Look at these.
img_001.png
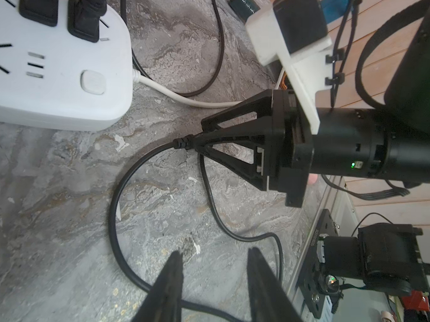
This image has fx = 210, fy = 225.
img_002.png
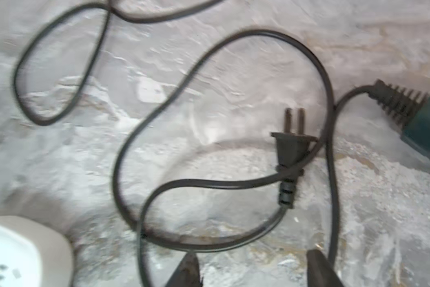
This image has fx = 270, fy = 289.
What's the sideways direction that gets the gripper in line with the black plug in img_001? left
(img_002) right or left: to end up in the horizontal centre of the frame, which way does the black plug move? left
